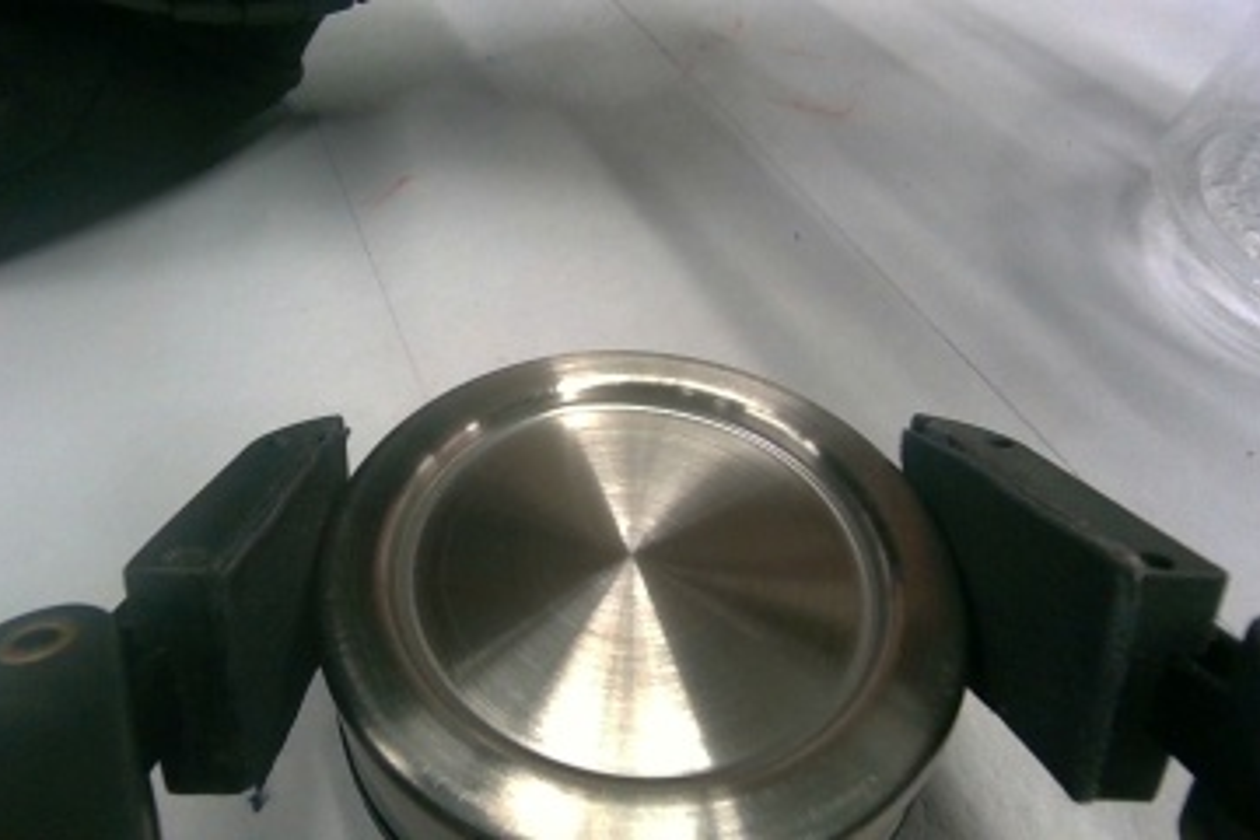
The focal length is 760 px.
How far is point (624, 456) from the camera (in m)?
0.086
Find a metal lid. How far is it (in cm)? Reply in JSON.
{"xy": [645, 621], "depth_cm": 7.4}
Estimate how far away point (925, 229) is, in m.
0.158
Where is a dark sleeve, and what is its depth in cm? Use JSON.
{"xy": [12, 113], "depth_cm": 16.3}
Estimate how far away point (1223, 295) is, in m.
0.143
